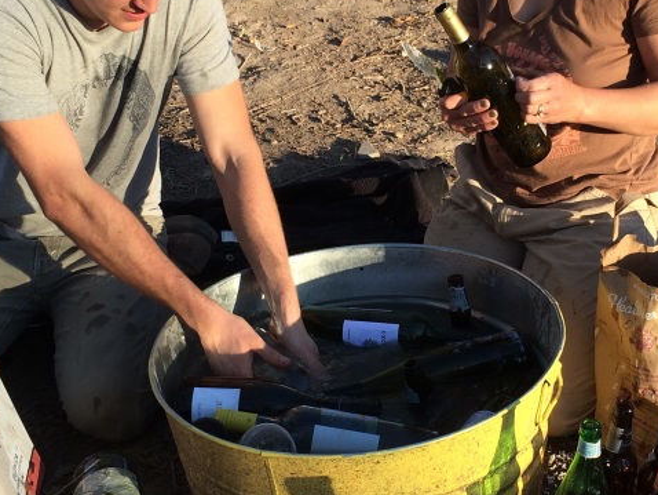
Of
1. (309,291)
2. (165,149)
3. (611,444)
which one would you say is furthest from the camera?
(165,149)

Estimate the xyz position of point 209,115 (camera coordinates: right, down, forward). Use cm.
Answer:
(-36, -41, 354)

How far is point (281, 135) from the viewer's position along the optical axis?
5.31m

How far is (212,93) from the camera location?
11.7ft

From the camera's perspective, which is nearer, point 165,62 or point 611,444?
point 611,444

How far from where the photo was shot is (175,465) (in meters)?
3.59

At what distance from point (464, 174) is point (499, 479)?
4.15 ft

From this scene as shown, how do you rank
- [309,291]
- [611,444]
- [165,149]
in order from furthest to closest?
1. [165,149]
2. [309,291]
3. [611,444]

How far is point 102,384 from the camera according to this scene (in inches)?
140

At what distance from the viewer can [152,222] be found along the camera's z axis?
3872mm

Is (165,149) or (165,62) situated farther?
(165,149)

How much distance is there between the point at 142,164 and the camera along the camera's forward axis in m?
3.80

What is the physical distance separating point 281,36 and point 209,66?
9.22 ft

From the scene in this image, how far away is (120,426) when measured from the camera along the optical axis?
362 cm

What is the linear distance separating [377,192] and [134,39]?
1301mm

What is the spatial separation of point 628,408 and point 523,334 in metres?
0.44

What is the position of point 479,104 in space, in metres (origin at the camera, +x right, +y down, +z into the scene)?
(0.43, -0.41, 3.27)

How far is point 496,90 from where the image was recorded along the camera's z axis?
3465 mm

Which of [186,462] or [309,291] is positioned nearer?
[186,462]

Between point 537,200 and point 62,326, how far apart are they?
1.56 metres

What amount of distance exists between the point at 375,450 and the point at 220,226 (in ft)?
5.97

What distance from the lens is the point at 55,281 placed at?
3.80m

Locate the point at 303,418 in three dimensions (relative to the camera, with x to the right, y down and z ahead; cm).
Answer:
(-6, 43, 291)
